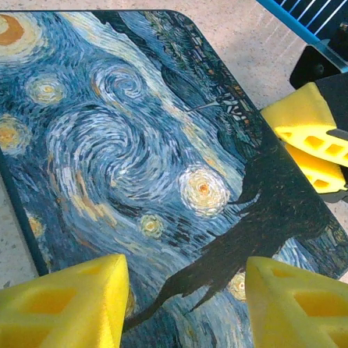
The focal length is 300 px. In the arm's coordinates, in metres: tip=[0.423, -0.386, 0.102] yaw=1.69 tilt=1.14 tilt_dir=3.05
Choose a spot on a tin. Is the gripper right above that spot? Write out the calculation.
Tin: pixel (134, 145)
Spot straight below the gripper: (167, 282)
Gap right in the picture ~ -0.018 m
Gap up in the picture ~ 0.052 m
Picture right, in the arm's axes = (cos(yaw), sin(yaw)) = (cos(1.69), sin(1.69)) = (-0.119, 0.993)
Picture up, in the arm's axes = (-sin(yaw), cos(yaw)) = (-0.993, -0.119)
Move = gap right * picture right + gap up * picture up = -0.018 * (-0.119, 0.993) + 0.052 * (-0.993, -0.119) = (-0.049, -0.024) m
Target = tip + move = (0.423, -0.386) + (-0.049, -0.024) = (0.374, -0.410) m
Length of the move = sqrt((-0.049)**2 + (-0.024)**2) = 0.055 m
Lined up (within 0.02 m)? 0.055 >= 0.02, so no
